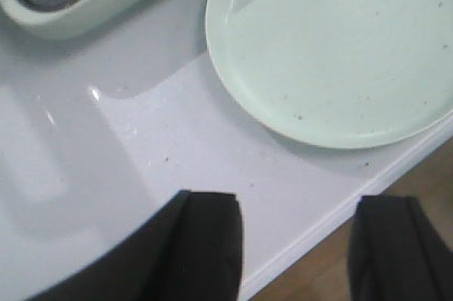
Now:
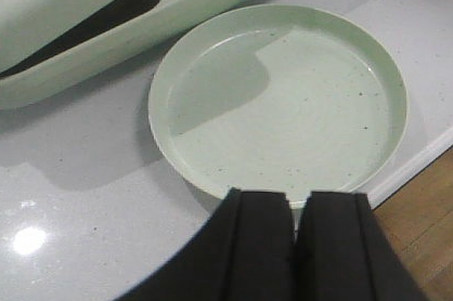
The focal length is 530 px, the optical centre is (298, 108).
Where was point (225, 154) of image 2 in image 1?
[290, 81]
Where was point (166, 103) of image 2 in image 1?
[225, 23]
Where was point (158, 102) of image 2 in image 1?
[217, 24]
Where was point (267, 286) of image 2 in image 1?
on the gripper
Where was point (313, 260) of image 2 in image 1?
on the gripper
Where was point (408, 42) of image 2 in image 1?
out of view
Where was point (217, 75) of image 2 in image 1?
out of view
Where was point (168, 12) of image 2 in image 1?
out of view
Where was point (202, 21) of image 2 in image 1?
out of view
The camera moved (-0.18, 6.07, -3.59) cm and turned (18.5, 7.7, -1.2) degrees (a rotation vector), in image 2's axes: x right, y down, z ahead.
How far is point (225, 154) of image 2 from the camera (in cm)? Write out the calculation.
Match in image 1: (290, 81)
Lens distortion: small
Corrected for the turn = (290, 81) rotated by (-18.5, -7.7, 1.2) degrees = (215, 256)
Disparity in y = 256 - 154 = 102 px
Pixels from centre = 256 - 108 = 148 px
Depth = (focal length * move down - pixels from centre * move ahead) / disparity = (530 * 6.07 - 148 * (-3.59)) / 102 = (3217.1 - (-531.32)) / 102 = 3748.42 / 102 = 36.7 cm
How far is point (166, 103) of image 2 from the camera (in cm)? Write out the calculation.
Match in image 1: (225, 23)
Lens distortion: small
Corrected for the turn = (225, 23) rotated by (-18.5, -7.7, 1.2) degrees = (150, 194)
Disparity in y = 194 - 103 = 91 px
Pixels from centre = 194 - 108 = 86 px
Depth = (focal length * move down - pixels from centre * move ahead) / disparity = (530 * 6.07 - 86 * (-3.59)) / 91 = (3217.1 - (-308.74)) / 91 = 3525.84 / 91 = 38.7 cm
